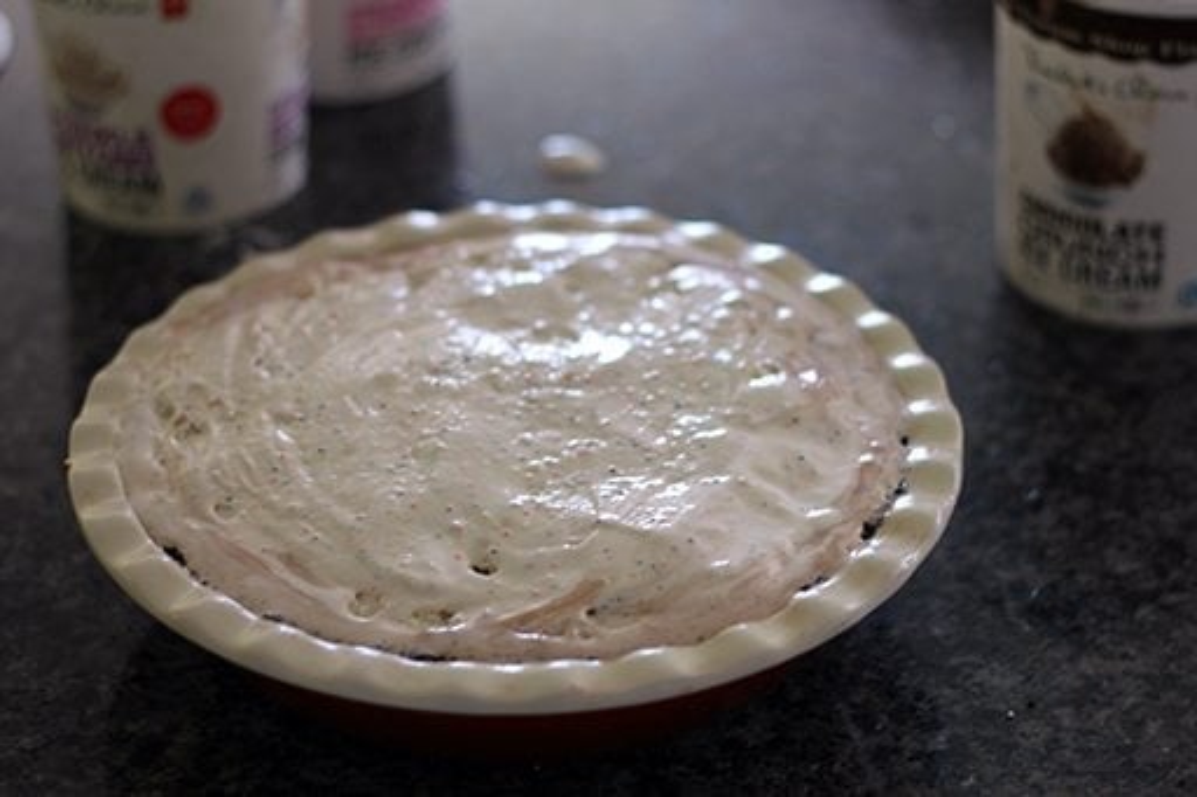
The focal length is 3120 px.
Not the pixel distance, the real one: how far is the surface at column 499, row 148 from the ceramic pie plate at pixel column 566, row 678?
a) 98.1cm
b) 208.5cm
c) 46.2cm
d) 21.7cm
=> c
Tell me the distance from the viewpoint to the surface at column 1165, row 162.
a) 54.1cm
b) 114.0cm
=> b
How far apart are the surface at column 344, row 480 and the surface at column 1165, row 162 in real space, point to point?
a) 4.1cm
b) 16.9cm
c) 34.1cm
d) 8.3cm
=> c
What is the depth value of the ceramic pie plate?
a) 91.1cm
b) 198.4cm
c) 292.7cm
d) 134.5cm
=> a
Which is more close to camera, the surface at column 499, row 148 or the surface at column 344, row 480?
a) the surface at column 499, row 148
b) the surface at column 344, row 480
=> b
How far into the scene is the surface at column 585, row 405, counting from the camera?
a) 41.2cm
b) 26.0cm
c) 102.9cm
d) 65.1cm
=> c
